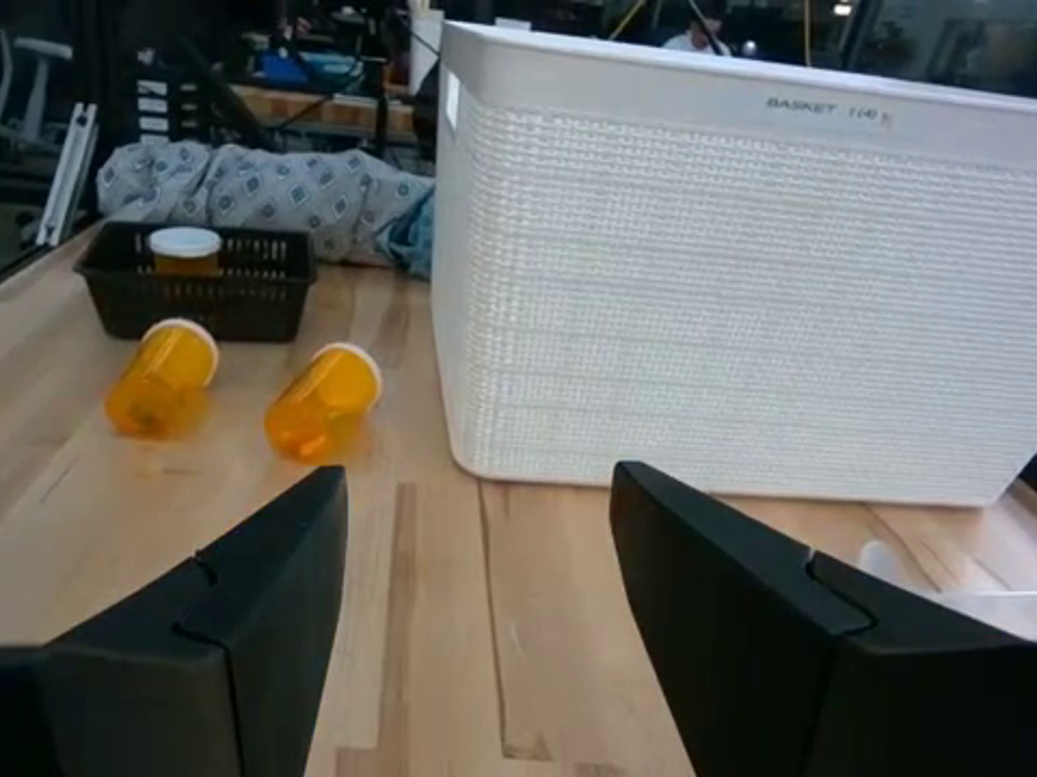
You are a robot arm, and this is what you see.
When the cloth at (329,195) is the comparison point, does the white basket at (780,290) sit closer to the camera or farther from it?
[1] closer
[2] farther
[1] closer
Express, in the camera's frame, the shift needed to bring the orange pill bottle at (314,417) to the location of the white basket at (780,290): left/right, up/down, forward/back.
[1] 8.8 in left, then 2.4 in down, then 2.1 in back
[2] 8.8 in right, then 2.4 in down, then 2.1 in back
[3] 8.8 in left, then 2.4 in up, then 2.1 in back
[4] 8.8 in right, then 2.4 in up, then 2.1 in back
[4] 8.8 in right, then 2.4 in up, then 2.1 in back
Keeping the small black basket at (247,303) where it is, which way must the white basket at (780,290) be moved to reach it, right or left?
[1] left
[2] right
[1] left
Look at the white basket at (780,290). Is the small black basket at (247,303) farther from the camera than that, or closer?
[1] closer
[2] farther
[2] farther
